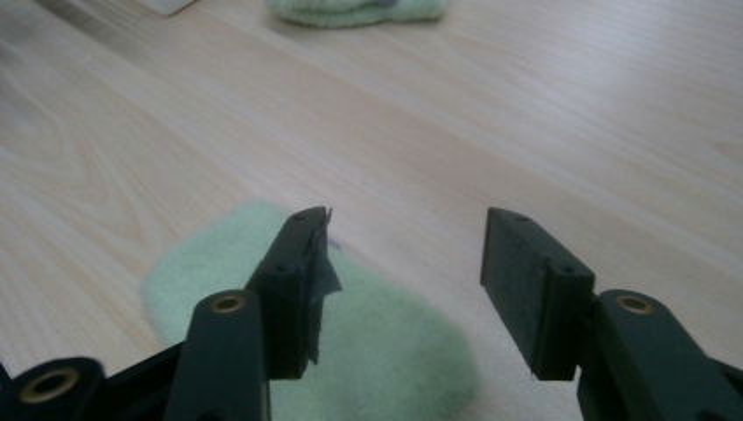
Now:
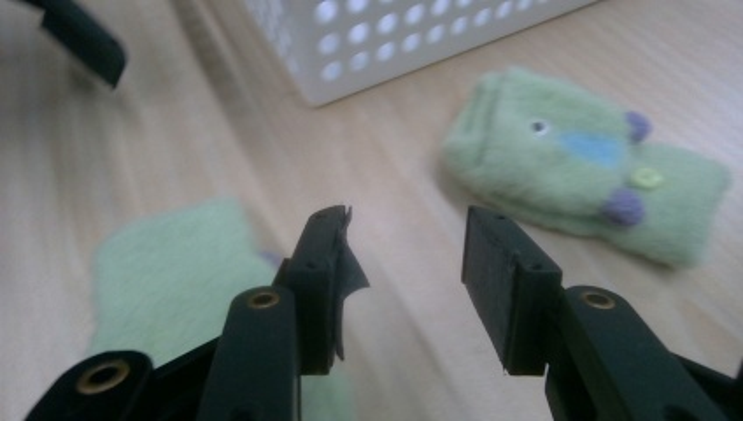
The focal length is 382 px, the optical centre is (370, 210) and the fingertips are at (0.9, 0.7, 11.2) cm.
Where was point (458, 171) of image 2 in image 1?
[277, 7]
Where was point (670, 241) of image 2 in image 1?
[419, 7]
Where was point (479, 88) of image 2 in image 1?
out of view
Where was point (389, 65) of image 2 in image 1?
out of view
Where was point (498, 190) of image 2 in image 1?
[302, 5]
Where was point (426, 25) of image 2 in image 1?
out of view
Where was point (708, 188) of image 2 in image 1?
out of view
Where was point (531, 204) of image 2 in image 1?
[331, 8]
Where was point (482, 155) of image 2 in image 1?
out of view
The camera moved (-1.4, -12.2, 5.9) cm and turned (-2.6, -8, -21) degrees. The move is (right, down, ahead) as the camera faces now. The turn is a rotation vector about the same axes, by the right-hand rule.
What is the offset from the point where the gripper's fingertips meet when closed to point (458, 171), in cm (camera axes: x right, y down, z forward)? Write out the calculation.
In image 1: (277, 7)
Lens distortion: small
Corrected for the turn = (277, 7) rotated by (2.6, 8, 21) degrees = (412, -24)
Shift in y = -24 - 171 = -195 px
Pixels from centre = -24 - 210 = -234 px
Depth = (focal length × move down - pixels from centre × move ahead) / shift = (382 × (-12.2) - (-234) × 5.9) / (-195) = (-4660.4 - (-1380.6)) / (-195) = -3279.8 / (-195) = 16.8 cm
Right of the camera = (x - centre x) × depth / focal length = (458 - 370) × 16.8 / 382 = 3.9 cm
Down from the camera = (y - centre y) × depth / focal length = (171 - 210) × 16.8 / 382 = -1.7 cm
From the fingertips = (right, down, depth) - fingertips = (3.9, -1.7, 16.8) - (0.9, 0.7, 11.2) = (3.0, -2.4, 5.6) cm
Between the fingers? no
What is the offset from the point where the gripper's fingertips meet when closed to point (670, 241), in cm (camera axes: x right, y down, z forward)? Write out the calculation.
In image 1: (419, 7)
Lens distortion: small
Corrected for the turn = (419, 7) rotated by (2.6, 8, 21) degrees = (554, 19)
Shift in y = 19 - 241 = -222 px
Pixels from centre = 19 - 210 = -191 px
Depth = (focal length × move down - pixels from centre × move ahead) / shift = (382 × (-12.2) - (-191) × 5.9) / (-222) = (-4660.4 - (-1126.9)) / (-222) = -3533.5 / (-222) = 15.9 cm
Right of the camera = (x - centre x) × depth / focal length = (670 - 370) × 15.9 / 382 = 12.5 cm
Down from the camera = (y - centre y) × depth / focal length = (241 - 210) × 15.9 / 382 = 1.3 cm
From the fingertips = (right, down, depth) - fingertips = (12.5, 1.3, 15.9) - (0.9, 0.7, 11.2) = (11.6, 0.6, 4.7) cm
Between the fingers? no
